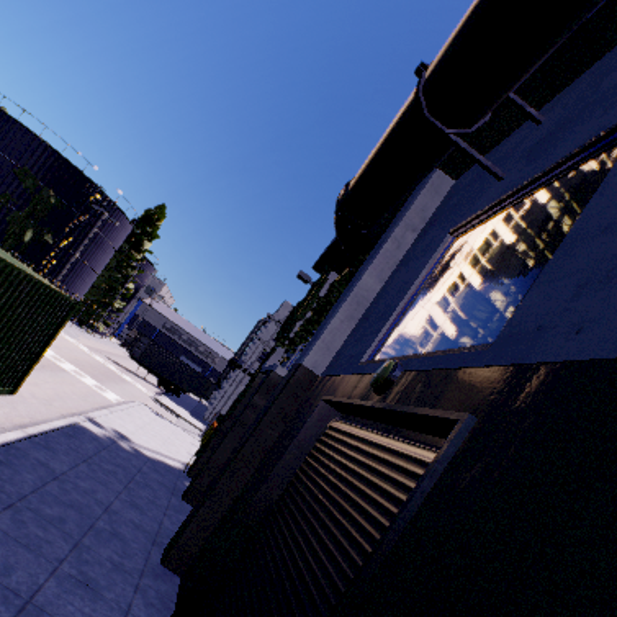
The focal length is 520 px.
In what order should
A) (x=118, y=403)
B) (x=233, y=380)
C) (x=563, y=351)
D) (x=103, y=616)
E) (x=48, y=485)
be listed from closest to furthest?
(x=563, y=351) < (x=103, y=616) < (x=48, y=485) < (x=118, y=403) < (x=233, y=380)

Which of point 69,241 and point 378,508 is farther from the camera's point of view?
point 69,241

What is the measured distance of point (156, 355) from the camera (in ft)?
166

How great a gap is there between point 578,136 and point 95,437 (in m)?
14.7

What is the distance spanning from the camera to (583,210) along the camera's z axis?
15.5 feet

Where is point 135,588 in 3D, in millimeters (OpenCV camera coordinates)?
(-2912, 4690, 7963)

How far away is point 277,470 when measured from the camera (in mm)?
8295

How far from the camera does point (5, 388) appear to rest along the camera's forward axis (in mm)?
9935

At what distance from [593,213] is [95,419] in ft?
57.7

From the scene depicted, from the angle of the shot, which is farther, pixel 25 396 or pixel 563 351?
pixel 25 396

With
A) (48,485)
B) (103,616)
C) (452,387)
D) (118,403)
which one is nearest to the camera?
(452,387)

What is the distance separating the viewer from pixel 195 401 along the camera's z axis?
223ft

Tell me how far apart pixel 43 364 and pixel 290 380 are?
57.7 ft

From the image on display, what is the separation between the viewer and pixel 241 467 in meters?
10.1

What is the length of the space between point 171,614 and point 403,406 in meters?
5.98

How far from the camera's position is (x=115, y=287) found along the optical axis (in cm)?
6139

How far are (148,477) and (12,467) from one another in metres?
6.37

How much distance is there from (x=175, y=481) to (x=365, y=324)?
35.2ft

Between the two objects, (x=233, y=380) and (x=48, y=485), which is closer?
(x=48, y=485)

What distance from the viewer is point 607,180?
4.72 meters

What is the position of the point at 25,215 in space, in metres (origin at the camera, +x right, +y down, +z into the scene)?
(-24.31, -7.72, 44.74)

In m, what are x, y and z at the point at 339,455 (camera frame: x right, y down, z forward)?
(0.41, 2.02, 6.90)

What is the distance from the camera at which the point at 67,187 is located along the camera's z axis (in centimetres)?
4654
